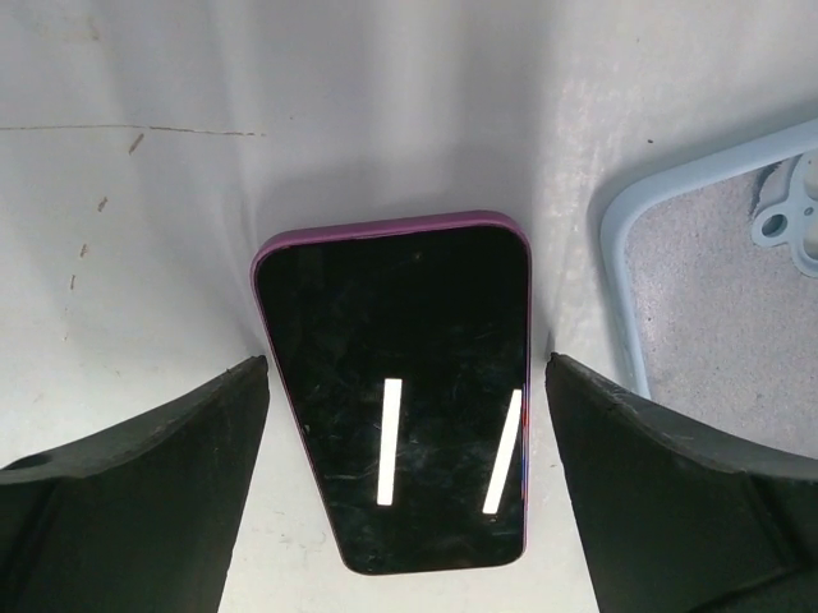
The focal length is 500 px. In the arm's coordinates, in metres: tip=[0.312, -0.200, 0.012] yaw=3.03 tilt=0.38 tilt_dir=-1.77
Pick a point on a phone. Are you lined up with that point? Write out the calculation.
Phone: at (396, 319)
Where the gripper would land: (404, 366)
Offset right in the image ≈ -0.002 m
Offset up in the image ≈ 0.018 m
Image right, in the arm's axes = (cos(yaw), sin(yaw)) = (cos(3.03), sin(3.03)) = (-0.994, 0.111)
Image up, in the arm's axes = (-sin(yaw), cos(yaw)) = (-0.111, -0.994)
Move = offset right × image right + offset up × image up = -0.002 × (-0.994, 0.111) + 0.018 × (-0.111, -0.994) = (0.000, -0.018) m
Target = tip + move = (0.312, -0.200) + (0.000, -0.018) = (0.312, -0.218) m
Length of the move = √(0.000² + (-0.018)²) = 0.018 m
Lined up (within 0.02 m)? 0.018 < 0.02, so yes
